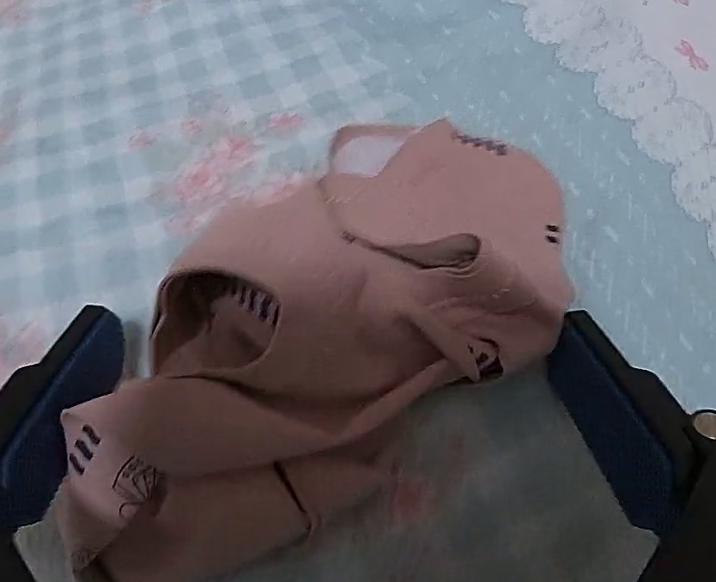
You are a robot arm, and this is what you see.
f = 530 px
Prompt: Distance of pixel column 244, row 70 from camera < 10 inches?
A. Yes
B. No
Response: A

Prompt: Distance of pixel column 526, row 1 from camera < 14 inches?
A. No
B. Yes
Response: B

Prompt: Distance of pixel column 3, row 46 from camera < 4 inches?
A. No
B. Yes
Response: A

Prompt: Distance of pixel column 465, row 339 from camera < 6 inches?
A. Yes
B. No
Response: A

Prompt: Distance of pixel column 25, row 293 from camera < 3 inches?
A. Yes
B. No
Response: B

Prompt: Distance of pixel column 130, row 307 from camera < 3.1 inches?
A. Yes
B. No
Response: B

